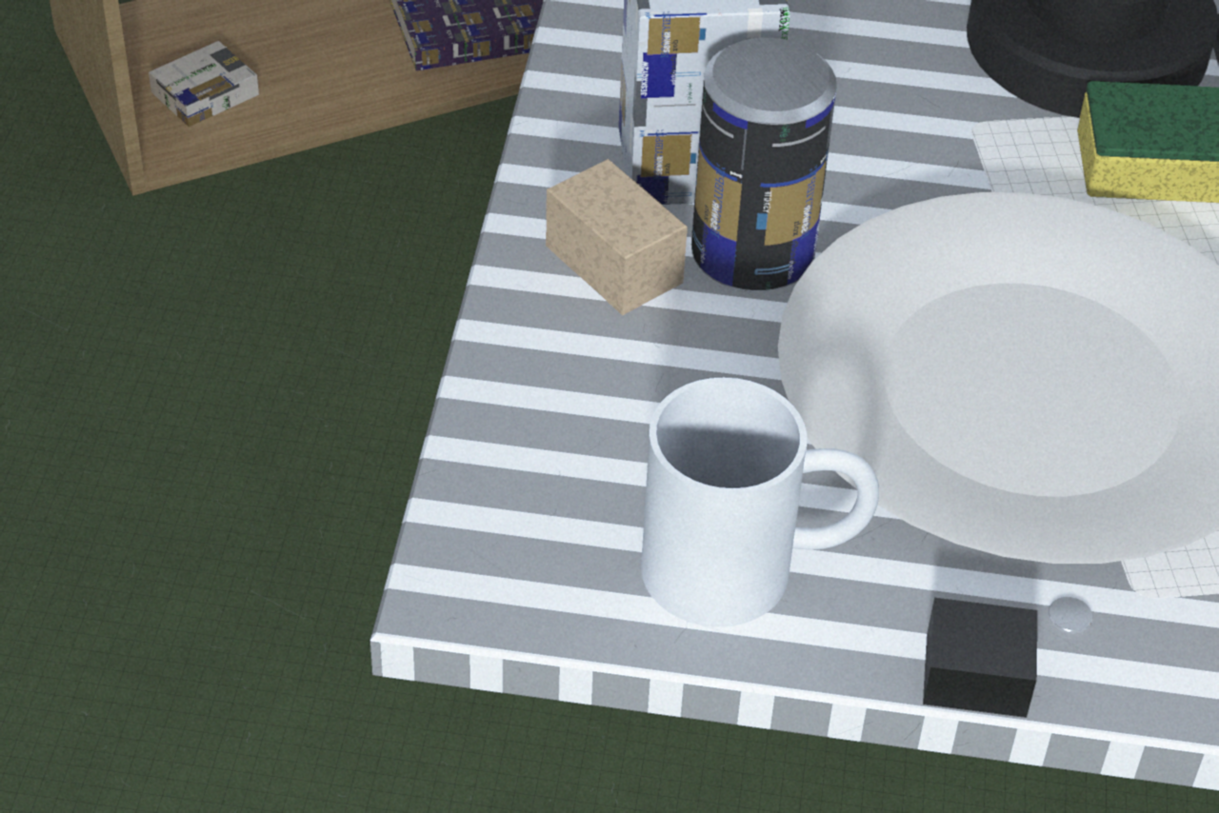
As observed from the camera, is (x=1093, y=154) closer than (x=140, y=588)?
Yes

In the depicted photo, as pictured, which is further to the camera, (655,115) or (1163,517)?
(655,115)

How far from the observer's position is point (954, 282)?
4.072 feet

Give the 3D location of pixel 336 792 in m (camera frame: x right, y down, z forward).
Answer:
(-0.211, 0.298, 1.828)

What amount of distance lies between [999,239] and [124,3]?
1.453 meters

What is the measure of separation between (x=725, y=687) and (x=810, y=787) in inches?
31.67

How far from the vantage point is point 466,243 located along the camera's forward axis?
225.9cm

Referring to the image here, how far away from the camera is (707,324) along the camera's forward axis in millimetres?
1222

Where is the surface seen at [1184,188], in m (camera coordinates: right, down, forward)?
(0.313, -0.119, 1.290)

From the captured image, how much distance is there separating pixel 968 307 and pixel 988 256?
0.120ft

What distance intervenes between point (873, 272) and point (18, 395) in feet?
3.599

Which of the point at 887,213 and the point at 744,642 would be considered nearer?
the point at 744,642

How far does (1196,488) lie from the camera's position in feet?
3.731

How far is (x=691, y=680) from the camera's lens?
1.066 m

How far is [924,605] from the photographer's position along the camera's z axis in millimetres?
1099

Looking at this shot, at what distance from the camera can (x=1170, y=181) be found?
4.220 feet

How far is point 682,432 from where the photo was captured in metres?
1.080

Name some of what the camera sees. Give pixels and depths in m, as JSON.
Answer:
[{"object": "plate", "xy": [1017, 374], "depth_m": 1.198}, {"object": "block", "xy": [981, 657], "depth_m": 1.044}]
